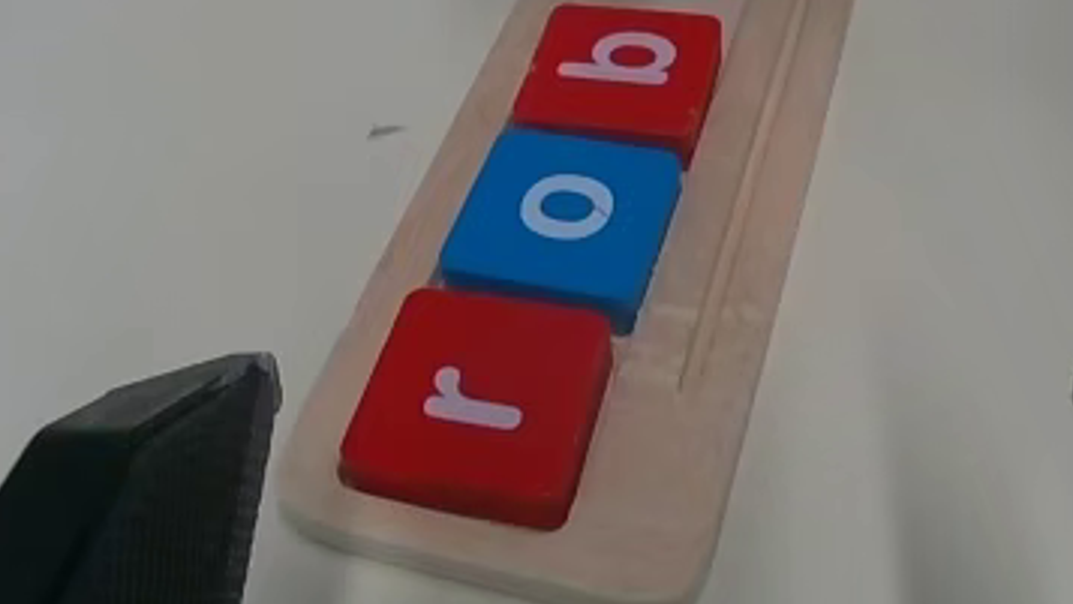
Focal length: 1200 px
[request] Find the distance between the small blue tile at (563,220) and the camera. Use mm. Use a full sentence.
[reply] From the lens, the small blue tile at (563,220) is about 176 mm away.
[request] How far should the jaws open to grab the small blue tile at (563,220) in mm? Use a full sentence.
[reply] From the image, the width of the small blue tile at (563,220) is estimated at 30 mm.
